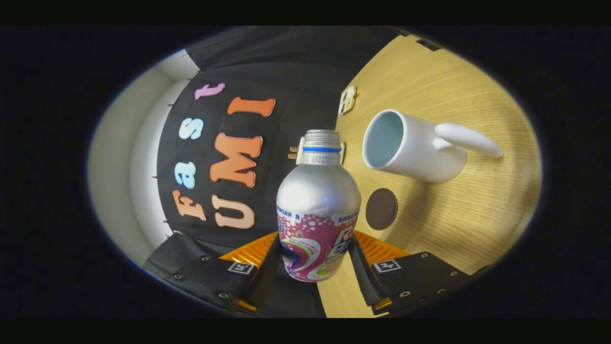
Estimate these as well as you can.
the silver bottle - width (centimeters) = 6
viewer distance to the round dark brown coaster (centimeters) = 26
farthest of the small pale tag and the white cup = small pale tag
